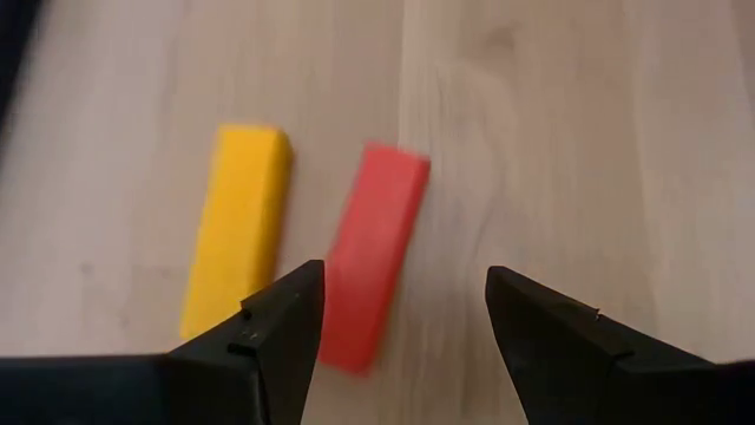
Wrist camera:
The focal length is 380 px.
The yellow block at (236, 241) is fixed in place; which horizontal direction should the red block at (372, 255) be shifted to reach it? left
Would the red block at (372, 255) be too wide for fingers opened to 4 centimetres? nope
